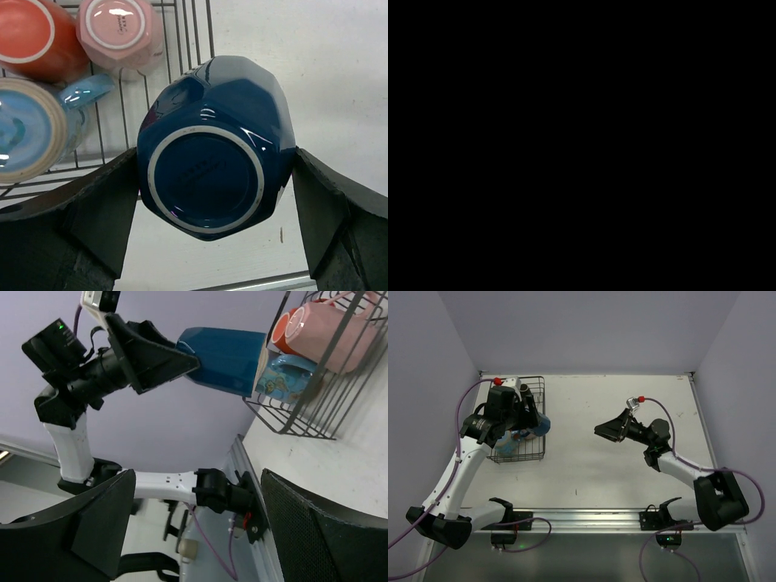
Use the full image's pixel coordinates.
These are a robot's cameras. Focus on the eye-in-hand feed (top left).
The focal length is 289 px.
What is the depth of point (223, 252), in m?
0.417
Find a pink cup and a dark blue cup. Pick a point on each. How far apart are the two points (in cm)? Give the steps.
Pink cup: pixel (120, 26), depth ≈ 24.2 cm
Dark blue cup: pixel (216, 147), depth ≈ 11.0 cm
Gap across the image ≈ 12.5 cm
Depth gap = 24.2 - 11.0 = 13.2 cm
Straight-line distance = sqrt(gap across the image^2 + depth gap^2) = sqrt(12.5^2 + 13.2^2) = 18.2 cm
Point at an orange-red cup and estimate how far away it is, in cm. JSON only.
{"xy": [31, 37], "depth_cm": 23.1}
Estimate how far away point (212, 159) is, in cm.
11.1
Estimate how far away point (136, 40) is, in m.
0.246
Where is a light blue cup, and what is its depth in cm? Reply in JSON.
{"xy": [24, 129], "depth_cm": 22.2}
